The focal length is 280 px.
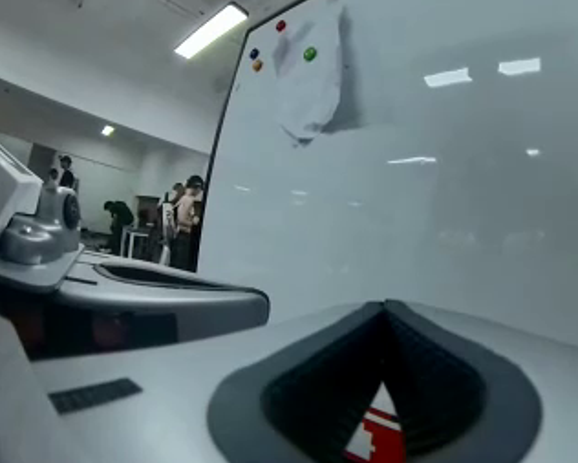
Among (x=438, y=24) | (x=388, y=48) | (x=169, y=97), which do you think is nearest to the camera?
(x=438, y=24)

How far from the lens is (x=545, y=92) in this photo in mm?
188

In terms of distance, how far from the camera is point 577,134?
0.168 metres

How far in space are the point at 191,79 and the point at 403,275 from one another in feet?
15.260

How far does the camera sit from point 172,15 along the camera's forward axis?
2767 mm

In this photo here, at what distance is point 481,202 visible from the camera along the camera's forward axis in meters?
0.251

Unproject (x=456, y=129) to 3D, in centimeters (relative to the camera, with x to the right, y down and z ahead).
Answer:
(19.7, -12.0, 27.3)

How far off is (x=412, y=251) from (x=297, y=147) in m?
0.282

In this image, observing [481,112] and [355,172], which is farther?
[355,172]

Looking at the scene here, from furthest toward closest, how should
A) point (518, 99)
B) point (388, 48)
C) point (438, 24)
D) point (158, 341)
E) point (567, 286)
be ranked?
1. point (388, 48)
2. point (438, 24)
3. point (518, 99)
4. point (567, 286)
5. point (158, 341)

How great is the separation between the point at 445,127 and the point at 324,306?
30.2cm

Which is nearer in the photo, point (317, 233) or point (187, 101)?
point (317, 233)

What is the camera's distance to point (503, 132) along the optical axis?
22.9cm

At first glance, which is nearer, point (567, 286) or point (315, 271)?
point (567, 286)

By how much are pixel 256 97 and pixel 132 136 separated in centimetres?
459.3

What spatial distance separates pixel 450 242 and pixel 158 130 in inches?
180.46

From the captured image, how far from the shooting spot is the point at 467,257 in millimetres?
263

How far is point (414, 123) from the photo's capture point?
0.318 m

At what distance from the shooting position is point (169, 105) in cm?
398.1

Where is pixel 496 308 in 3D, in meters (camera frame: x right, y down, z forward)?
(0.206, 0.092, 0.237)

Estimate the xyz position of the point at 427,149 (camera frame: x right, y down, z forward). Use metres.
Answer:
(0.169, -0.100, 0.303)

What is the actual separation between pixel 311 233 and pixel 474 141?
0.275 meters

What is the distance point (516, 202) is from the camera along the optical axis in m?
0.222
